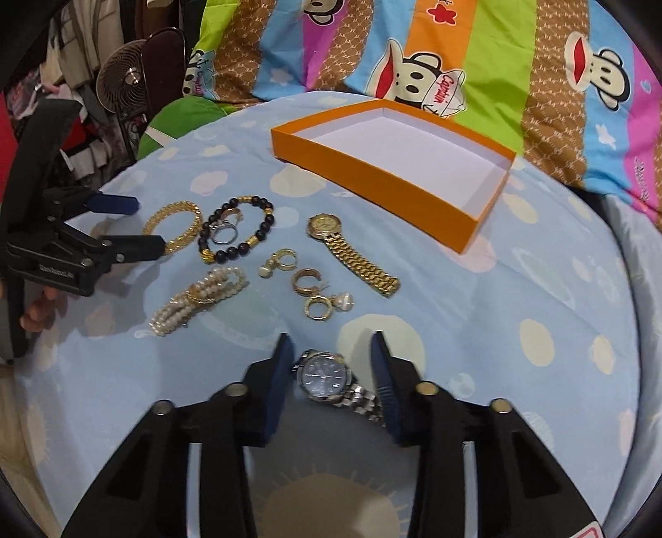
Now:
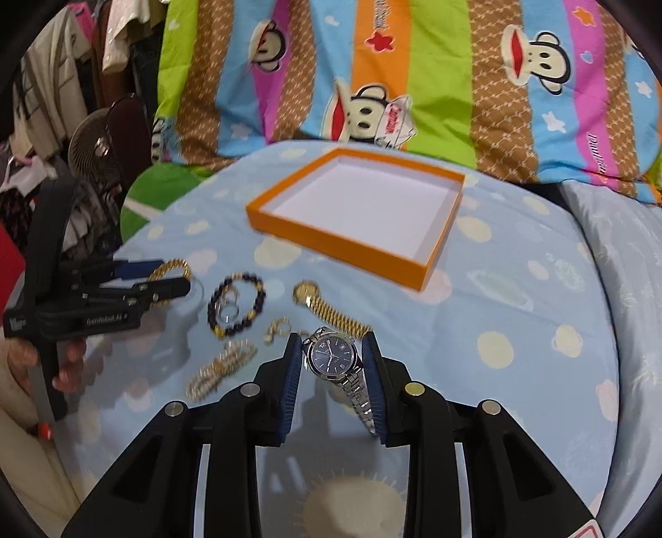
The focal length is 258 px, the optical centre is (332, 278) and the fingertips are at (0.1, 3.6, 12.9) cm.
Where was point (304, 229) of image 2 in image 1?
[335, 155]
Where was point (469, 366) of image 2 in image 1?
[509, 355]
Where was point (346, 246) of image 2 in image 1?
[382, 180]
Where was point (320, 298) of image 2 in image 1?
[339, 237]
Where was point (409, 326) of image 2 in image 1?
[445, 290]
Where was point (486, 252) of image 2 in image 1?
[532, 235]
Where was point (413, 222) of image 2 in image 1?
[457, 183]
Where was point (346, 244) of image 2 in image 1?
[382, 178]
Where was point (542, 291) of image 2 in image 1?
[584, 292]
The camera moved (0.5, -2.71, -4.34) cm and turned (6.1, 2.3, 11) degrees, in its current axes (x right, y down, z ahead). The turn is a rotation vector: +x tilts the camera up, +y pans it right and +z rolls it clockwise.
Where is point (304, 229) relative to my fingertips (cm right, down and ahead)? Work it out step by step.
Same point in image 1: (335, 155)
Lens distortion: too large to triangulate
Depth ≈ 24.4 cm
Right of the camera ≈ -2.7 cm
Down from the camera ≈ -4.8 cm
Offset = (right, down, depth) - fingertips = (-2.7, -4.8, 24.4) - (0.1, 3.6, 12.9) = (-2.8, -8.4, 11.5) cm
Between the fingers? no
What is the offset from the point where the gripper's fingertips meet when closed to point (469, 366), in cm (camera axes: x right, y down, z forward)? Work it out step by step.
Same point in image 1: (509, 355)
Lens distortion: too large to triangulate
Depth ≈ 16.3 cm
Right of the camera ≈ 10.1 cm
Down from the camera ≈ 6.5 cm
Offset = (right, down, depth) - fingertips = (10.1, 6.5, 16.3) - (0.1, 3.6, 12.9) = (10.0, 2.9, 3.4) cm
Between the fingers? no
